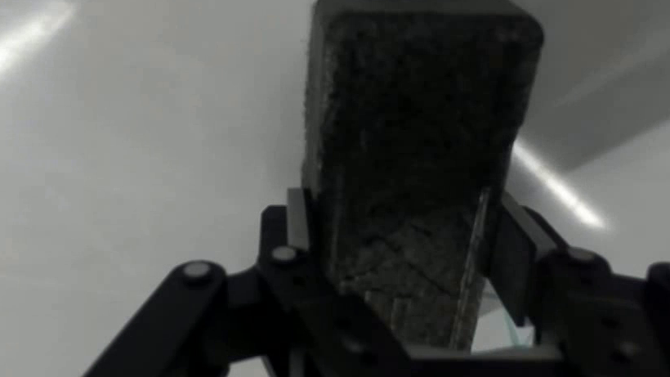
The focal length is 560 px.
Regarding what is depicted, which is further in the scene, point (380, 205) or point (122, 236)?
point (122, 236)

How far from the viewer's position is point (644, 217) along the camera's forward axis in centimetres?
18.0

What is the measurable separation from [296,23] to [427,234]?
64 millimetres

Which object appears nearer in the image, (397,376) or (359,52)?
(397,376)

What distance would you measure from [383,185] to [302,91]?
0.039 meters

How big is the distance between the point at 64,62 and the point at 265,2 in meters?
0.057

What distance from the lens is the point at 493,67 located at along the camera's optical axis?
0.125 metres

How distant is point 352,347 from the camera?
0.093 meters

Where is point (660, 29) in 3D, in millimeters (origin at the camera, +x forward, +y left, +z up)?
(153, -85, 42)

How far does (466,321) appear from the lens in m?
0.156

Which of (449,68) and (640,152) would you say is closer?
(449,68)

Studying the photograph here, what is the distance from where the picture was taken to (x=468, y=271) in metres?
0.149

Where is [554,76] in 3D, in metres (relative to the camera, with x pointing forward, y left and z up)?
(0.157, -0.060, 0.031)

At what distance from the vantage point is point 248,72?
152 mm

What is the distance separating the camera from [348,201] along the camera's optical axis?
5.36 inches

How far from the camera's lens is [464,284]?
0.493ft

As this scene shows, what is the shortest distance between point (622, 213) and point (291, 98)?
0.107 m
